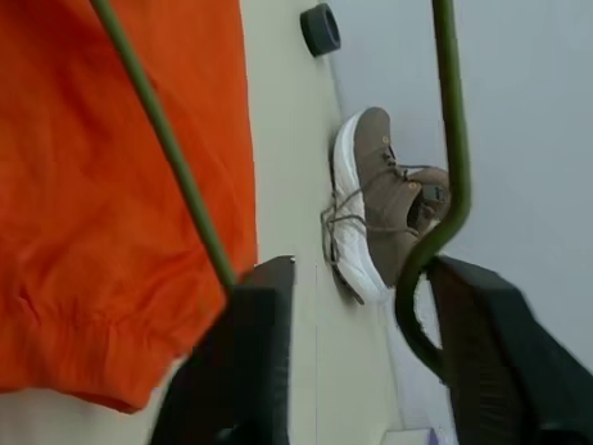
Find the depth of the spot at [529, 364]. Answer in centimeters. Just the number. 6.4
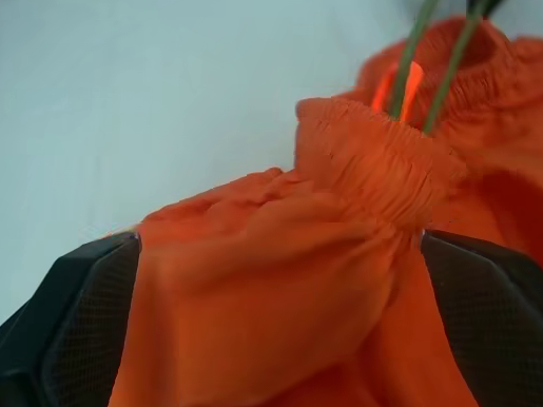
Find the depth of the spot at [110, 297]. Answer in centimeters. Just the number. 8.0
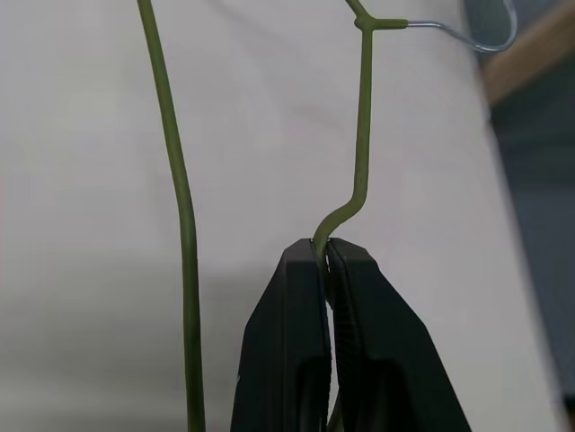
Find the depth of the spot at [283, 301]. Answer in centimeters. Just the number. 7.0
